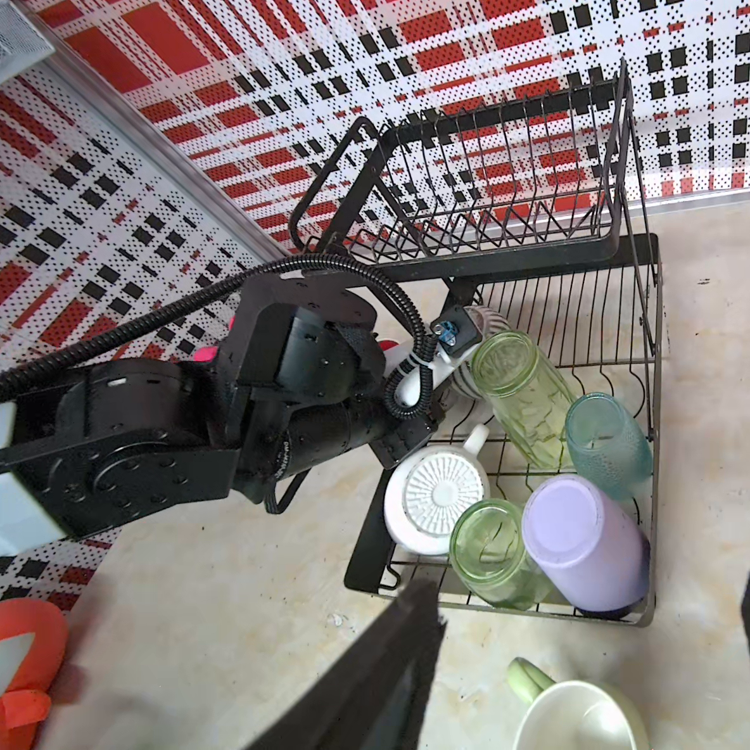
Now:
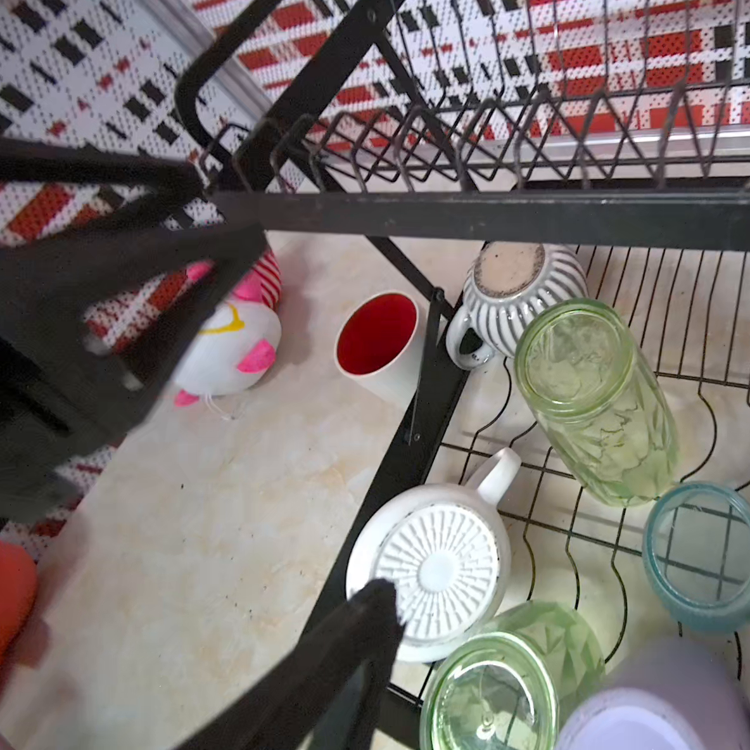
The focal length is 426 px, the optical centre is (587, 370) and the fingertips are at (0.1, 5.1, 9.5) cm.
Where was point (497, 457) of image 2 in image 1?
[472, 429]
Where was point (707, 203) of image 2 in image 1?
[553, 245]
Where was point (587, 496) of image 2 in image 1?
[534, 465]
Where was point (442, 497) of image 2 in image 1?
[441, 449]
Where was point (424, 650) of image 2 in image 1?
[442, 540]
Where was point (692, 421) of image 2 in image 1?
[596, 389]
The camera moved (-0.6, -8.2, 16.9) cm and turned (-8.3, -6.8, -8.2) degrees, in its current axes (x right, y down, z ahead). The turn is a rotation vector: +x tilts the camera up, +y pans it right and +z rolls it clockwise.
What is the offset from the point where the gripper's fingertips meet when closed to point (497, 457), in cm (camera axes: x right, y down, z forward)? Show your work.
Match in image 1: (472, 429)
Lens distortion: small
Without the rotation = (472, 429) rotated by (8.3, 6.8, 8.2) degrees = (523, 353)
Parallax in y = 353 - 457 = -104 px
Pixels from centre = 353 - 370 = -17 px
Depth = (focal length * move down - pixels from centre * move ahead) / parallax = (426 * (-8.2) - (-17) * 16.9) / (-104) = (-3493.2 - (-287.3)) / (-104) = -3205.9 / (-104) = 30.8 cm
Right of the camera ≈ -6.5 cm
Down from the camera ≈ 5.9 cm
Offset = (right, down, depth) - fingertips = (-6.5, 5.9, 30.8) - (0.1, 5.1, 9.5) = (-6.6, 0.8, 21.3) cm
Between the fingers? no
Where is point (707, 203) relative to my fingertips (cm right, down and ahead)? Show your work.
Match in image 1: (553, 245)
Lens distortion: small
Without the rotation = (553, 245) rotated by (8.3, 6.8, 8.2) degrees = (627, 174)
Parallax in x = 627 - 707 = -80 px
Pixels from centre = 627 - 587 = 40 px
Depth = (focal length * move right - pixels from centre * move ahead) / parallax = (426 * (-0.6) - 40 * 16.9) / (-80) = (-255.6 - 676) / (-80) = -931.6 / (-80) = 11.6 cm
Right of the camera ≈ 3.3 cm
Down from the camera ≈ -4.3 cm
Offset = (right, down, depth) - fingertips = (3.3, -4.3, 11.6) - (0.1, 5.1, 9.5) = (3.2, -9.4, 2.1) cm
Between the fingers? no
